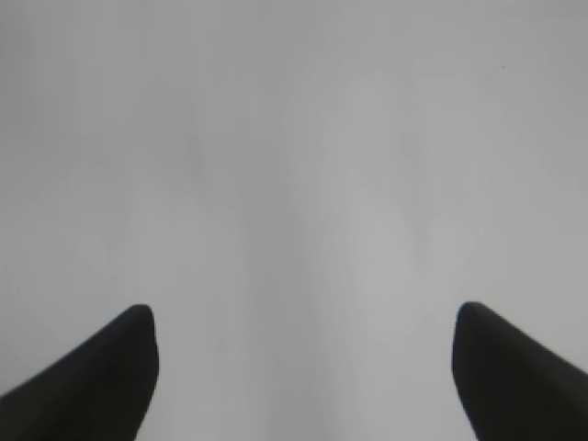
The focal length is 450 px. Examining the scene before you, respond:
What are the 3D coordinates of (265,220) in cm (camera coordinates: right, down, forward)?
(-1.9, 1.0, 30.6)

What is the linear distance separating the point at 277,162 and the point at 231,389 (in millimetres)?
170

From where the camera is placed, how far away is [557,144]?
0.871 ft

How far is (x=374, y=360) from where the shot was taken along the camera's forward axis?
308mm

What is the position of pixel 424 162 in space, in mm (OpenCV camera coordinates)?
(81, -27, 281)

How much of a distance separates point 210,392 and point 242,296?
0.080 m

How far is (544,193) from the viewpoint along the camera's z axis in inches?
10.68

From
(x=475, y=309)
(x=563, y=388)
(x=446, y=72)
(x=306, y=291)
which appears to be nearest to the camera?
(x=563, y=388)

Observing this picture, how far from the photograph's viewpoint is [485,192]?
277 mm

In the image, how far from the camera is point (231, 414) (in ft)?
1.099

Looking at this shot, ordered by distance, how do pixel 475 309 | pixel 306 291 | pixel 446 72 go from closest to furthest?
1. pixel 475 309
2. pixel 446 72
3. pixel 306 291

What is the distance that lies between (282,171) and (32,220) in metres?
0.193

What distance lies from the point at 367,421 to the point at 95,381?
0.890ft

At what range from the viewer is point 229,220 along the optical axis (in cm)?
31.1

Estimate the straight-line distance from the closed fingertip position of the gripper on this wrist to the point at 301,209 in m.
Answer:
0.183

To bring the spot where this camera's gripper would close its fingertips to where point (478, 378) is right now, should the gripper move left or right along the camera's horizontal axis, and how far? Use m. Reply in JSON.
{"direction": "right", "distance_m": 0.040}

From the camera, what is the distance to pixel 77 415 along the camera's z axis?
3.21 inches

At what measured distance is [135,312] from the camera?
11.2 centimetres

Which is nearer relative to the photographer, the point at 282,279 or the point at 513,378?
the point at 513,378

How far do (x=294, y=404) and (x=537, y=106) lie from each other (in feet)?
0.826

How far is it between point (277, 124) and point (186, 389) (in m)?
0.206

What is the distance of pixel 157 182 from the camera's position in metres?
0.316

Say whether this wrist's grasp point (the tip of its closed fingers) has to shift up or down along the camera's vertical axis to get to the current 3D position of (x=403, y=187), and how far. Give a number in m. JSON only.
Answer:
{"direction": "up", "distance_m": 0.046}

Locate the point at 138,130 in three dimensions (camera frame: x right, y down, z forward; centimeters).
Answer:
(-10.7, -5.2, 31.2)

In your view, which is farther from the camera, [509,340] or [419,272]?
[419,272]

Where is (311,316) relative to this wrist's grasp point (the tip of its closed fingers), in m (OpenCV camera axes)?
(0.010, 0.041, 0.191)

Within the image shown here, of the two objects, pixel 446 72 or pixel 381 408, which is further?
pixel 381 408
